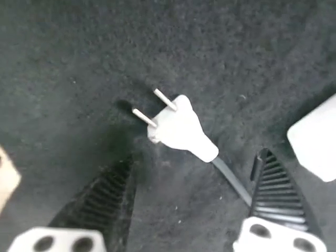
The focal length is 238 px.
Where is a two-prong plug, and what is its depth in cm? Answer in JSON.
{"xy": [178, 132], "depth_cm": 11.7}
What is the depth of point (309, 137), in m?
0.120
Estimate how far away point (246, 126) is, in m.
0.128
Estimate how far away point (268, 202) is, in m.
0.090
